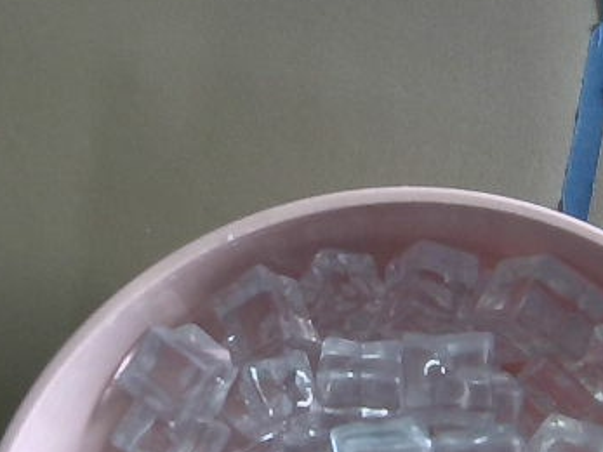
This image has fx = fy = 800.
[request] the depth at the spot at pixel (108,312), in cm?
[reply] 17.7 centimeters from the camera.
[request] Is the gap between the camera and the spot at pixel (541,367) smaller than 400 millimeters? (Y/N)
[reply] Y
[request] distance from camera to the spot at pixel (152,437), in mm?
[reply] It's roughly 227 millimeters from the lens.
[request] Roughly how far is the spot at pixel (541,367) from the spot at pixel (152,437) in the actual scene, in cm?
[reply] Best guess: 11.2 centimeters.
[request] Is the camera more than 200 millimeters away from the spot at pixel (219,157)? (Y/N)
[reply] Y
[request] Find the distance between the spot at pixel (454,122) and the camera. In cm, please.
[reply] About 27.9 centimeters from the camera.
